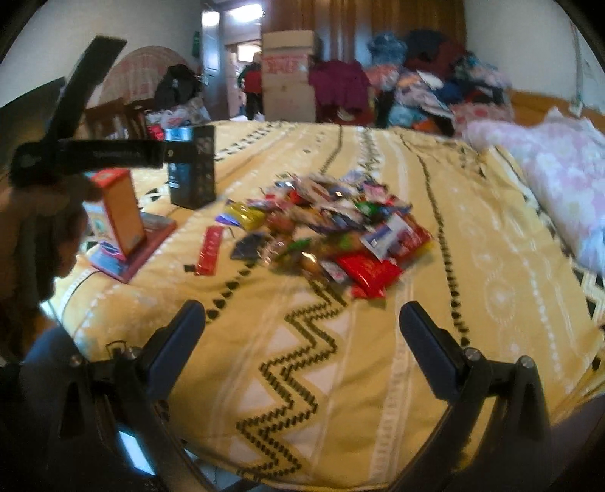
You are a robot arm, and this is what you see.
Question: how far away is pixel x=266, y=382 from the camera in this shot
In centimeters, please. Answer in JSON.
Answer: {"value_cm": 20.6}

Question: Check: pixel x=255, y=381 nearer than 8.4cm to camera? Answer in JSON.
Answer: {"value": false}

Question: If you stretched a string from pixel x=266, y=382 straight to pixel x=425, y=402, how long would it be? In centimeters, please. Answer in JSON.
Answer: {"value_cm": 17.2}

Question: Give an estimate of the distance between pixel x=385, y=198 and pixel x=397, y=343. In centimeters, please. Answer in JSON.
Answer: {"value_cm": 29.6}

